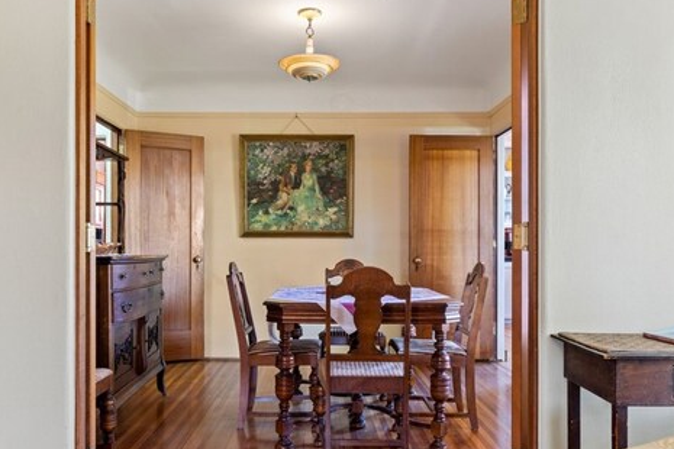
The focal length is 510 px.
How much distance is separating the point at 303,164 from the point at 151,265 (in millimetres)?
2054

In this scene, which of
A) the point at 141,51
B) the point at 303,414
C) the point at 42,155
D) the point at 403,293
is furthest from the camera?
the point at 141,51

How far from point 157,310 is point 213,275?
144 cm

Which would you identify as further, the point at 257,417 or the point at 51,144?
the point at 257,417

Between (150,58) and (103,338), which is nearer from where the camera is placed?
(103,338)

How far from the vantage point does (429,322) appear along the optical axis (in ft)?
8.69

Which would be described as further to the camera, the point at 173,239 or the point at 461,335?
the point at 173,239

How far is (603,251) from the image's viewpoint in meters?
1.75

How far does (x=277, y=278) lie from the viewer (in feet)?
16.0

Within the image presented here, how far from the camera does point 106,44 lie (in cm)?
386

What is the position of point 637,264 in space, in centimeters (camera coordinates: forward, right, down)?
(176, 101, 14)

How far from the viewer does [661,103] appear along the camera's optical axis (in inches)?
70.3

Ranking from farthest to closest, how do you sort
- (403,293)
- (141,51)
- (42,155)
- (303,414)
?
(141,51) → (303,414) → (403,293) → (42,155)

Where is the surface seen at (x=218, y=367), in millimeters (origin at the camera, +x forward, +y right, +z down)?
(4498, -1069, 1284)

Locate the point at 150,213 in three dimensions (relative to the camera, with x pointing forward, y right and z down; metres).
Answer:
(4.56, -1.69, -0.09)

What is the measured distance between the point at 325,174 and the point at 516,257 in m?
3.20

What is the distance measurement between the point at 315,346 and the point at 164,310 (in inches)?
82.0

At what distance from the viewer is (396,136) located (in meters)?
4.99

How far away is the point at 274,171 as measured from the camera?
4887 mm

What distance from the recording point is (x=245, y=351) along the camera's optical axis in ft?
9.44

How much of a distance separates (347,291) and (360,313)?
5.9 inches

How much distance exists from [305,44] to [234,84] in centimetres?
114

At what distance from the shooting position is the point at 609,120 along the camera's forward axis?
5.83 ft
